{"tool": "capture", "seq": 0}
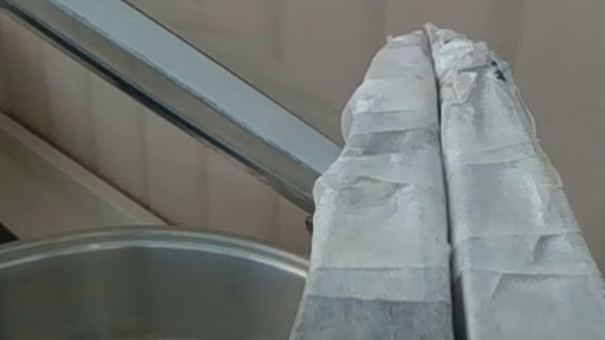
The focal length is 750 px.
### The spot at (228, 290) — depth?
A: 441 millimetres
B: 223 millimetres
A

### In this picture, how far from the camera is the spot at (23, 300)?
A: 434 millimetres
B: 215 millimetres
A

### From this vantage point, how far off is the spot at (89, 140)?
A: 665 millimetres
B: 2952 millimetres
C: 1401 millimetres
A

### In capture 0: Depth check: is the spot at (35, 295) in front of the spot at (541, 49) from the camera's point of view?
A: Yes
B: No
B

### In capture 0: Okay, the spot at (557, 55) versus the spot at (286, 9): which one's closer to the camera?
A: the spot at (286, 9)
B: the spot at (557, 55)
B

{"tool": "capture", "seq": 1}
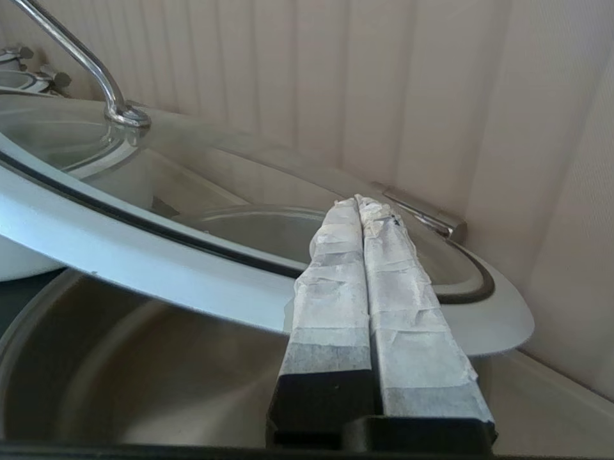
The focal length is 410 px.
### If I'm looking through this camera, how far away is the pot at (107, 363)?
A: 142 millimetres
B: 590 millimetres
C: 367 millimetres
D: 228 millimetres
C

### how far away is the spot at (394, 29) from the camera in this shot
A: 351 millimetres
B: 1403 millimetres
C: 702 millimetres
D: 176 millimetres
A

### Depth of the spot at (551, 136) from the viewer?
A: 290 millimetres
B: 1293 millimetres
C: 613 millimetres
A

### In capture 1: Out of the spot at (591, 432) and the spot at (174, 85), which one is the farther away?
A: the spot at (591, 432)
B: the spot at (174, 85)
B

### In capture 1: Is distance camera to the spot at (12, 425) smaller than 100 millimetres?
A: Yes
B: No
B

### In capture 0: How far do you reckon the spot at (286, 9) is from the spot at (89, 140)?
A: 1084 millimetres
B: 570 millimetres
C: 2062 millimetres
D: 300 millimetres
D

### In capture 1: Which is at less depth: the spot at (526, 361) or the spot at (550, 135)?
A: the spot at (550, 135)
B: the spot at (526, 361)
A

